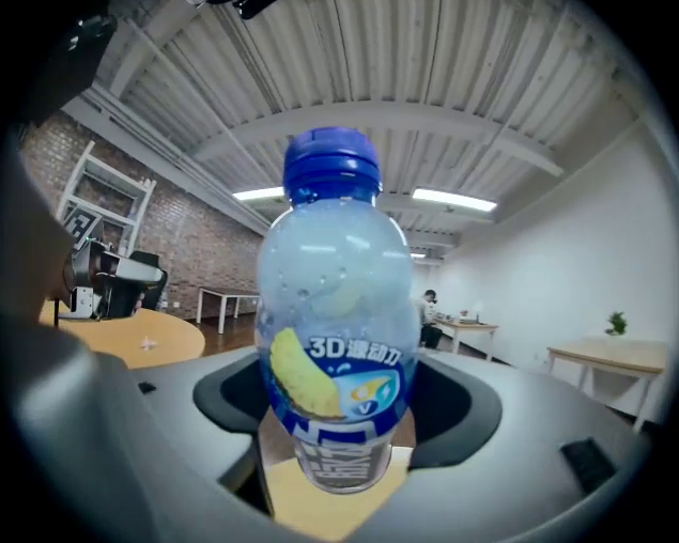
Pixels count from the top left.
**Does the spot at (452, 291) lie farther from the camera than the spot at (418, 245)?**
no

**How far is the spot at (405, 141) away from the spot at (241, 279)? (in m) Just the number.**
4.01

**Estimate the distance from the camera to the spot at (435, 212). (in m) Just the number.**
2.38

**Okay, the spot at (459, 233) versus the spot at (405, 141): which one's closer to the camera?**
spot at (405, 141)

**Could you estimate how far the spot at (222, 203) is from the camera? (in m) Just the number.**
2.62

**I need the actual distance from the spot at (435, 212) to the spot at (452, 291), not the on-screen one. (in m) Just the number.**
2.18

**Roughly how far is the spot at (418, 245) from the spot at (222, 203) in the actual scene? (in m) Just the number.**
4.83

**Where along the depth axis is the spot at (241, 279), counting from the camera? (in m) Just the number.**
3.46

